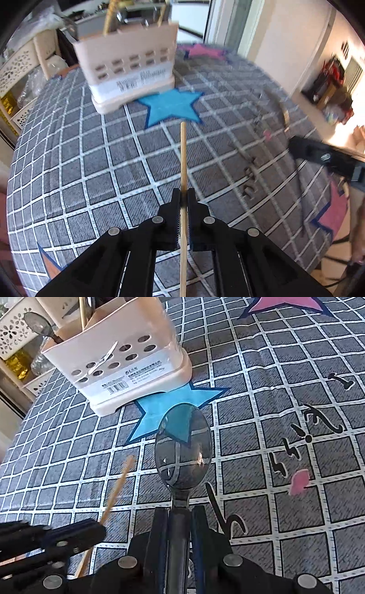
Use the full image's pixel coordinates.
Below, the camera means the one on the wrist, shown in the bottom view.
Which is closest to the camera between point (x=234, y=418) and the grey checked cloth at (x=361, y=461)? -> The grey checked cloth at (x=361, y=461), I think.
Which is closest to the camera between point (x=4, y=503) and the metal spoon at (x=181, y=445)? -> The metal spoon at (x=181, y=445), I think.
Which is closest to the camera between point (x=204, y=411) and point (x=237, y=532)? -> Point (x=237, y=532), I think.
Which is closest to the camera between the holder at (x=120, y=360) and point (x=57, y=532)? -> Point (x=57, y=532), I think.
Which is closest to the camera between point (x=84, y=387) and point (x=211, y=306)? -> Point (x=84, y=387), I think.
